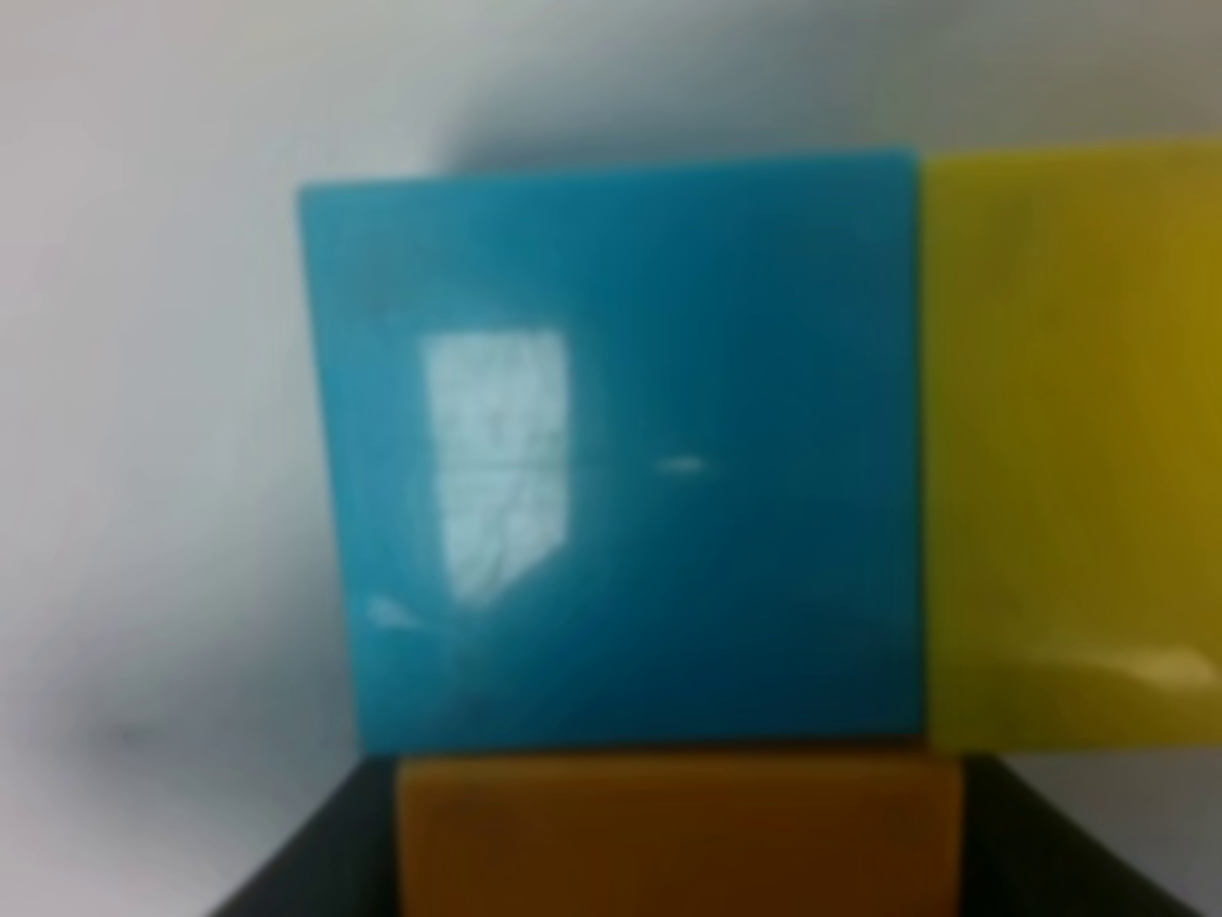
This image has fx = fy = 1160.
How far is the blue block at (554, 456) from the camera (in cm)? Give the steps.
True size: about 4.4 cm
Edge pixels: (330, 465), (914, 443)
Apparent size = sqrt((914 - 330)^2 + (465 - 443)^2) = 584 px
Depth = focal length * true size / apparent size = 1160 * 4.4 / 584 = 8.7 cm
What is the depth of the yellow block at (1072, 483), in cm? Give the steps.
True size: about 4.4 cm
Edge pixels: (1072, 151), (1072, 746)
Apparent size = 746 - 151 = 595 px
Depth = focal length * true size / apparent size = 1160 * 4.4 / 595 = 8.6 cm
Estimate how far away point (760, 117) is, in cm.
12.3
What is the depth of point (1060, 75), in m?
0.12
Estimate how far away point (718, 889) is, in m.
0.09
